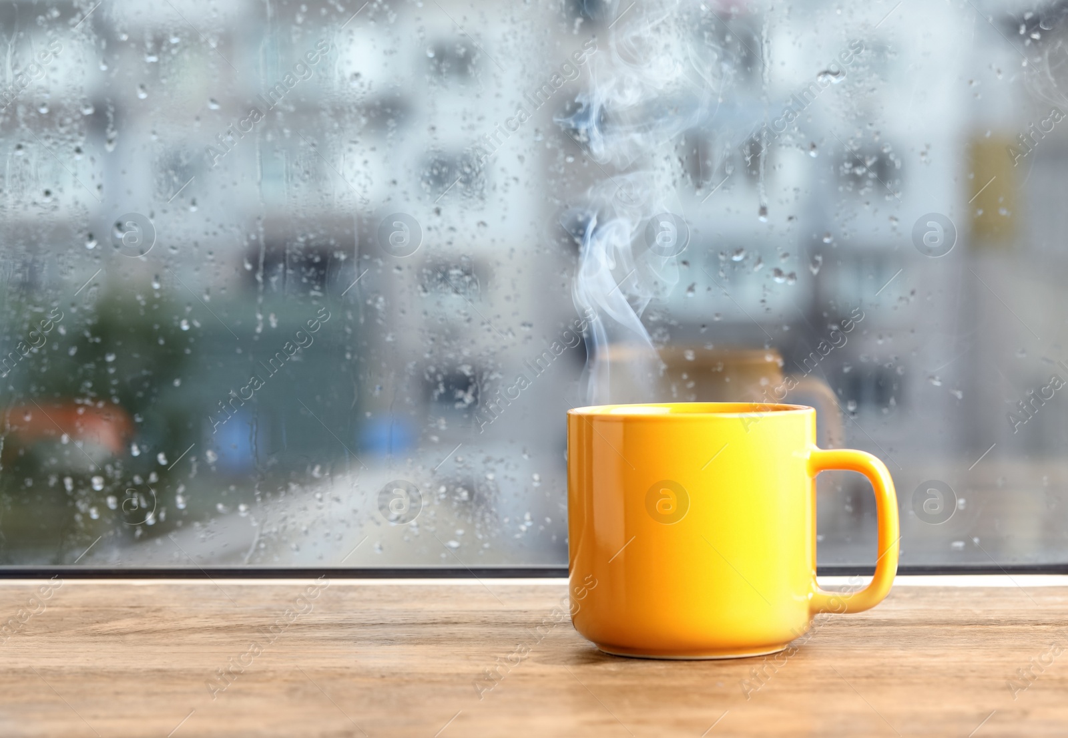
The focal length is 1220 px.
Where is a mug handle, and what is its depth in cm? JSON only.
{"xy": [884, 523], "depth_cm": 42.6}
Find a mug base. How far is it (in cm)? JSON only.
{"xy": [690, 656], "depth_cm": 41.4}
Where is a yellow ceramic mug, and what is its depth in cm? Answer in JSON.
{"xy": [705, 527], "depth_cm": 41.4}
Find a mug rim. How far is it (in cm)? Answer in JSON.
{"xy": [689, 409], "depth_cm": 48.2}
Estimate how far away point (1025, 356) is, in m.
0.593
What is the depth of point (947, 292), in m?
0.593
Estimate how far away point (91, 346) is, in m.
0.608
